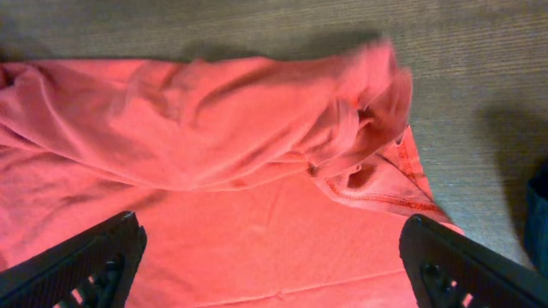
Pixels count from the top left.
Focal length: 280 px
Prompt: Estimate how far the navy garment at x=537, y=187 sits to the left or right of the gripper tips.
Response: right by 0.199 m

Prompt: Report the distance the navy garment lies ahead of the fingertips along the gripper's heading.
Response: 0.108 m

